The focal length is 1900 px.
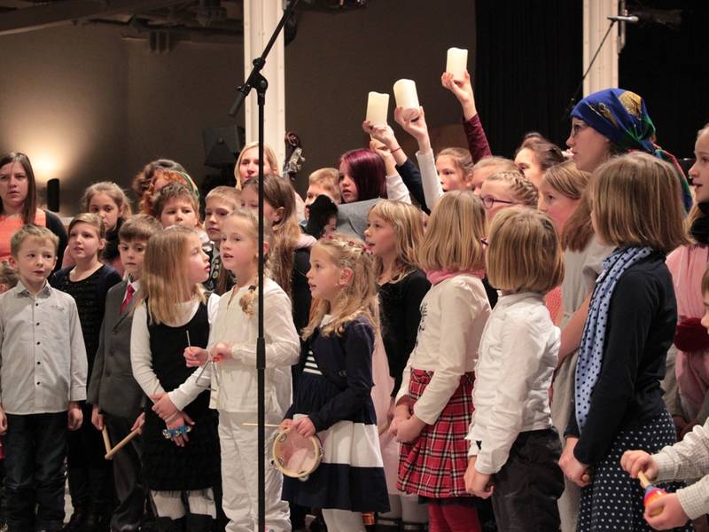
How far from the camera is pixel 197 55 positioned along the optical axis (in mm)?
19161

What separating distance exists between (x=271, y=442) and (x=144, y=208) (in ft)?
7.37

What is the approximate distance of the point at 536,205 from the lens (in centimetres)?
638

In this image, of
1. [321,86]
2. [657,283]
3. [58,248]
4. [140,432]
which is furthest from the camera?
[321,86]

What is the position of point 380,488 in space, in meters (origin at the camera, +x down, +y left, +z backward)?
(0.69, -0.08, -5.87)

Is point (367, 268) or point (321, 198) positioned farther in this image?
point (321, 198)

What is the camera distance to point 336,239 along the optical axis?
6207 millimetres

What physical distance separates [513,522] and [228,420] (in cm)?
193

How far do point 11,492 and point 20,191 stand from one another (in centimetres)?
171

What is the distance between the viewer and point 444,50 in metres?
16.8

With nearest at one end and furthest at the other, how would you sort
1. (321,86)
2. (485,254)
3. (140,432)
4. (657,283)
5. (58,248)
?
(657,283) → (485,254) → (140,432) → (58,248) → (321,86)

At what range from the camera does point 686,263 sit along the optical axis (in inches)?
205

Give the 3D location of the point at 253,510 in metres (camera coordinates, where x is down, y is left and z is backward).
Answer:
(0.83, 0.34, -6.43)

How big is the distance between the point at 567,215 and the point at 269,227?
67.5 inches

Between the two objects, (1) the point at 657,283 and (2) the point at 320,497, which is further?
(2) the point at 320,497

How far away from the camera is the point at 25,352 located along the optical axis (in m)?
7.43

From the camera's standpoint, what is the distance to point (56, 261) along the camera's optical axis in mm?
8291

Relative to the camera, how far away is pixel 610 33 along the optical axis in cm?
1155

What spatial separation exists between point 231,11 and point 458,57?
12.0 meters

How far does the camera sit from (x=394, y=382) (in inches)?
258

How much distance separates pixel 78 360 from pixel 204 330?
0.84m

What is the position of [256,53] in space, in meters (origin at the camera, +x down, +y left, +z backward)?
(-1.06, 0.49, -9.53)

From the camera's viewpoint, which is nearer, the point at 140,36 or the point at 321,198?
the point at 321,198
